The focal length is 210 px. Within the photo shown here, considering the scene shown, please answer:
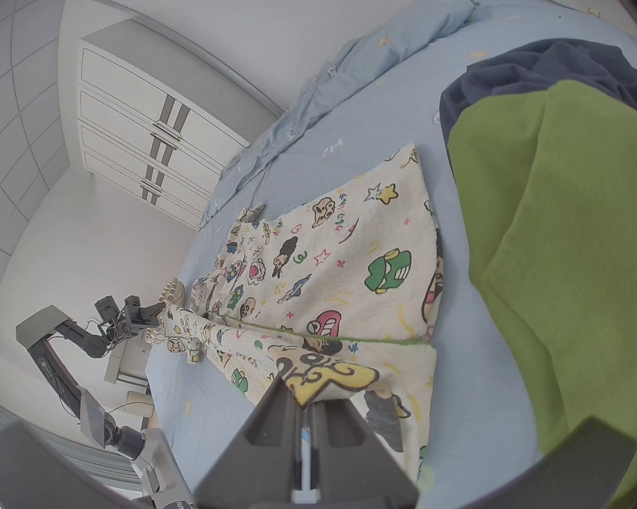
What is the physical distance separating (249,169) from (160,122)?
104.7 centimetres

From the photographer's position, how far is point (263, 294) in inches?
11.45

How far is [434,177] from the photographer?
19.3 cm

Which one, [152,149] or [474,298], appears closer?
[474,298]

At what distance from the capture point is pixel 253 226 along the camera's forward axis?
428mm

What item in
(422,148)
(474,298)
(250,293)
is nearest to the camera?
(474,298)

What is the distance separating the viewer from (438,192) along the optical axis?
182 millimetres

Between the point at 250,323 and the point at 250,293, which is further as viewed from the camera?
the point at 250,293

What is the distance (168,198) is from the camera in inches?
71.42

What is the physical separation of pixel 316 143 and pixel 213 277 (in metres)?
0.41

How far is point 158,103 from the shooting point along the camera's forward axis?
934 millimetres

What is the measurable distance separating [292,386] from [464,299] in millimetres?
129

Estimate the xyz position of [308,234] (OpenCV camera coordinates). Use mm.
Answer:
(-14, -28, 295)

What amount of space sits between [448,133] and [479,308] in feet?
0.53

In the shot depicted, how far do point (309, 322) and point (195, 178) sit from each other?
1.86 meters

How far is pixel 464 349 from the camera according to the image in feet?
0.37

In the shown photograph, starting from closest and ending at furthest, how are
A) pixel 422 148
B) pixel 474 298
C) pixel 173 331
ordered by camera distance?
pixel 474 298 → pixel 422 148 → pixel 173 331

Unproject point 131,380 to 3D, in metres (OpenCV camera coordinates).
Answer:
(-2.704, 1.844, 1.983)

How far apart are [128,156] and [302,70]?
1.65 meters

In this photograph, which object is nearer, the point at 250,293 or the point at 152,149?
the point at 250,293

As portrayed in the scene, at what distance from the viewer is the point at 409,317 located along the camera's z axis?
0.433 ft

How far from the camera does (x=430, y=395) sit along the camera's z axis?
0.10 m

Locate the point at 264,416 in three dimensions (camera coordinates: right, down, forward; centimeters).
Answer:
(-1.7, 5.4, 5.6)
